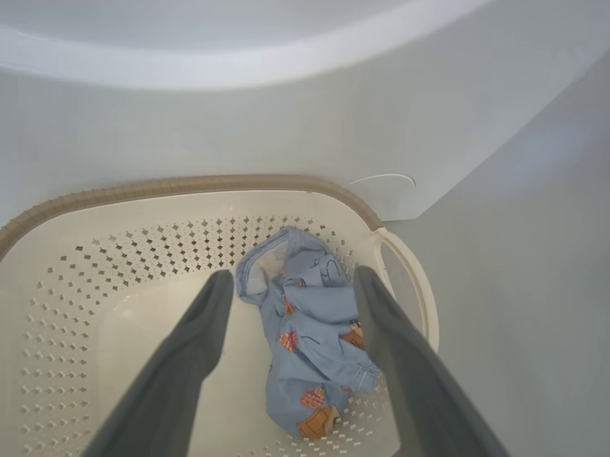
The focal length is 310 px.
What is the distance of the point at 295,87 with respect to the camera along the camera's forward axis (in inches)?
7.30

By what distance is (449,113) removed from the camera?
245 mm

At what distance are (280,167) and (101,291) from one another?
20.8 centimetres

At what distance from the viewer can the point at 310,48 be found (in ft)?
0.569

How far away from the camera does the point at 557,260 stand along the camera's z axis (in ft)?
1.456

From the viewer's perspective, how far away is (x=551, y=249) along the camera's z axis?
1.475ft

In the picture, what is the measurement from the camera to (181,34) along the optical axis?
0.155 m

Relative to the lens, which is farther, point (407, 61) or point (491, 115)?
point (491, 115)

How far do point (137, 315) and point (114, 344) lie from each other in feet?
0.106

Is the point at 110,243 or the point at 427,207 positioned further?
the point at 427,207

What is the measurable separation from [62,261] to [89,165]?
88 millimetres

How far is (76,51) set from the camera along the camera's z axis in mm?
147

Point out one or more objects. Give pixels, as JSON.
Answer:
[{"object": "clothes", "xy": [309, 337]}]

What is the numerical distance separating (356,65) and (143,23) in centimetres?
11.6

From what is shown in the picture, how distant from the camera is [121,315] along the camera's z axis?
12.19 inches

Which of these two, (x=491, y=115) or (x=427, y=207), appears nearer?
(x=491, y=115)

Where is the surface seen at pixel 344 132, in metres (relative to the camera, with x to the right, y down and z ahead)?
(0.031, -0.074, 0.237)

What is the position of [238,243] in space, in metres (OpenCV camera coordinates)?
(-0.068, 0.016, 0.323)
